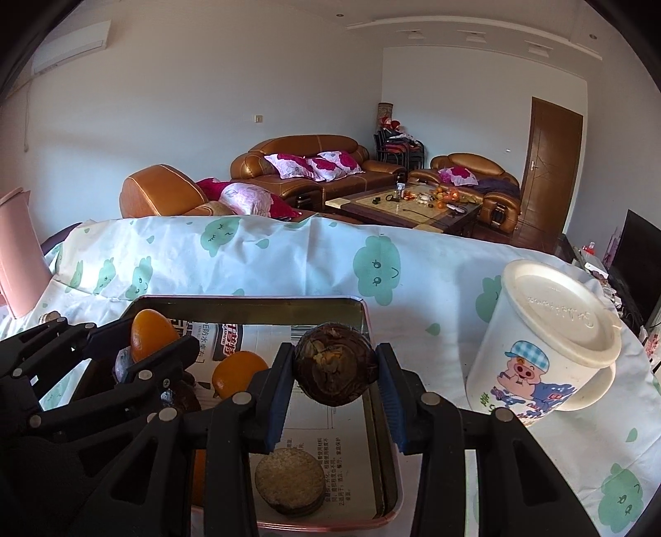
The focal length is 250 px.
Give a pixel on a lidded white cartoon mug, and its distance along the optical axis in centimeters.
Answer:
[545,343], 8.6 centimeters

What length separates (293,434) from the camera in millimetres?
138

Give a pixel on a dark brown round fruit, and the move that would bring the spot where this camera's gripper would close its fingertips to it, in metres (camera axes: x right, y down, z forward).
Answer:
(336, 366), offset (0.000, -0.003, -0.030)

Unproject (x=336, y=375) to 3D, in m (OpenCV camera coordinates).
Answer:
(0.001, 0.037, 0.099)

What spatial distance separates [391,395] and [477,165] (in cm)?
386.4

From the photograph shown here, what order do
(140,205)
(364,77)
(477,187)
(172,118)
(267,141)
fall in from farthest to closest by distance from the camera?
(364,77) → (477,187) → (267,141) → (172,118) → (140,205)

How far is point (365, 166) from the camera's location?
313.3 cm

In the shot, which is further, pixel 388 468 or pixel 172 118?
pixel 172 118

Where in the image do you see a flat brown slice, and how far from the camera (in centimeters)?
(289, 479), 9.1 centimeters

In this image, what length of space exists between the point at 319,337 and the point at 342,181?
257.3cm

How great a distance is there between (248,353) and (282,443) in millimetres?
62

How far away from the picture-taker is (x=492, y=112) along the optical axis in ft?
8.588

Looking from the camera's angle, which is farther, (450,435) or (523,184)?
(523,184)

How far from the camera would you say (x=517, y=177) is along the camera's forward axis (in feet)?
9.405

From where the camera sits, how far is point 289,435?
0.451 feet

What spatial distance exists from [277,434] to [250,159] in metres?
2.619

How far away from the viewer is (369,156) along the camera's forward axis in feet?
12.082

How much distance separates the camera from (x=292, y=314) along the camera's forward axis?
0.198 meters

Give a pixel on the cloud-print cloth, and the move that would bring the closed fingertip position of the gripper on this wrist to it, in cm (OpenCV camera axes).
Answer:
(289, 256), offset (-4.2, -6.3, 11.0)

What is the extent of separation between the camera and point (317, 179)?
90.79 inches

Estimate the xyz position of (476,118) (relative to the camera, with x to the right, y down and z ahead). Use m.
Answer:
(2.205, -2.560, 2.833)
